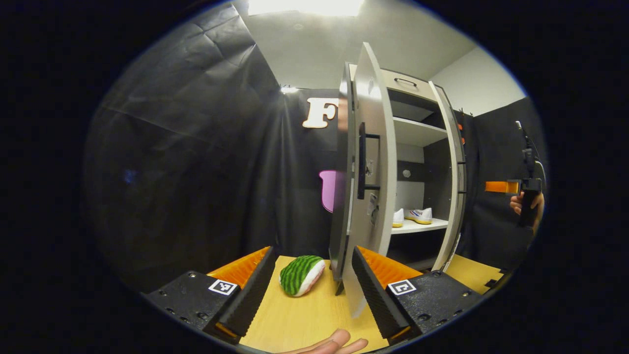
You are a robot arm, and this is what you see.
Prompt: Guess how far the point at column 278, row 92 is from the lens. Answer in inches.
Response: 36.3

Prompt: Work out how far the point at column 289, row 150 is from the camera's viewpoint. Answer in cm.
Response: 102.2

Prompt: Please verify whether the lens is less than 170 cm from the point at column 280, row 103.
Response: yep

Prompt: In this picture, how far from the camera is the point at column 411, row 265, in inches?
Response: 17.2

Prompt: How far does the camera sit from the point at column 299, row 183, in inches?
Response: 40.0

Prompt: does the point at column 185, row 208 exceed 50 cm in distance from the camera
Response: nope

